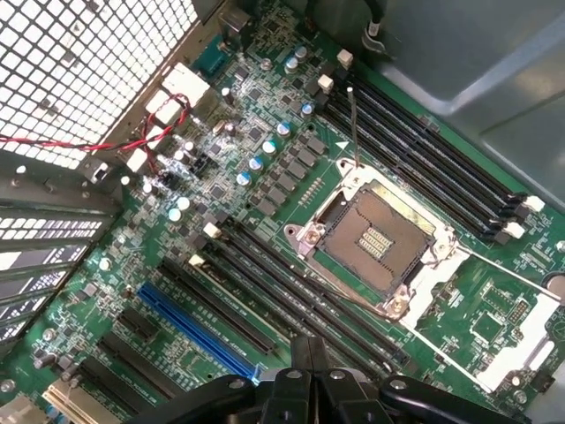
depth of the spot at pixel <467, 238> Approximately 0.227 m
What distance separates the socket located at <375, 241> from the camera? Approximately 0.227 m
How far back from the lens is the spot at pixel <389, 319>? Approximately 0.219 m
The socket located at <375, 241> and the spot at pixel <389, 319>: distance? Approximately 0.050 m
